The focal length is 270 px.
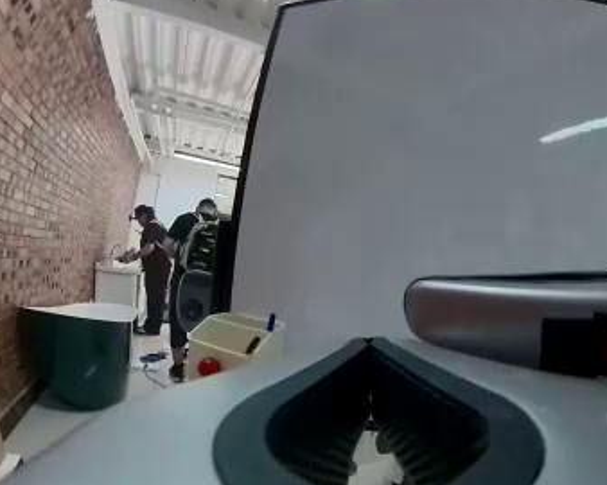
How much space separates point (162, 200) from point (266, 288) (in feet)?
14.875

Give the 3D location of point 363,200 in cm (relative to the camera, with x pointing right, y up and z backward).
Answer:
(9.9, 7.0, -43.9)

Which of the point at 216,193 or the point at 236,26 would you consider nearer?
the point at 236,26

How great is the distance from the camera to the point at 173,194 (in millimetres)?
4414

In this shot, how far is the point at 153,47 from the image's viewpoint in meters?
2.344

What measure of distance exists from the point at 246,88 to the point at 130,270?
2.535 metres

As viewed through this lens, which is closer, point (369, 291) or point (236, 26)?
point (369, 291)

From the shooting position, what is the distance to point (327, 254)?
453 millimetres

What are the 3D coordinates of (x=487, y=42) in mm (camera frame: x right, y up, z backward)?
(351, 401, -371)

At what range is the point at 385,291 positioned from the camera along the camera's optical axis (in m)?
0.410

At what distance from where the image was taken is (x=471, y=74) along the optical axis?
0.382 metres

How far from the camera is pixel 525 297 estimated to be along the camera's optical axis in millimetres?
63

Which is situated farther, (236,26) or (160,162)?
(160,162)

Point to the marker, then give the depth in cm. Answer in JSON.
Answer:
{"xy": [270, 324], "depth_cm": 40.8}

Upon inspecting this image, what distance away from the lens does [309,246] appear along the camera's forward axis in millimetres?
467

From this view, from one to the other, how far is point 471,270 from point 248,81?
329.1cm

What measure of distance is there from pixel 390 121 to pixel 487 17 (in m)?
0.349

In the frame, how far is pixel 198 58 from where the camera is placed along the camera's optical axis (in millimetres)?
2526
